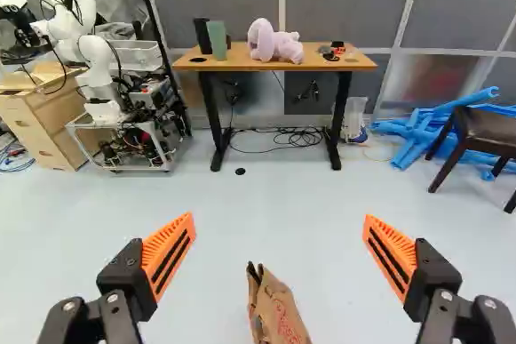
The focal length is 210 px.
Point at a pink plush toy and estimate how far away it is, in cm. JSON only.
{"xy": [266, 44], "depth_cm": 109.8}
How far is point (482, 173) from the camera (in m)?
1.523
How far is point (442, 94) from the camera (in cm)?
179.2
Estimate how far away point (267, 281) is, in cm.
73.5
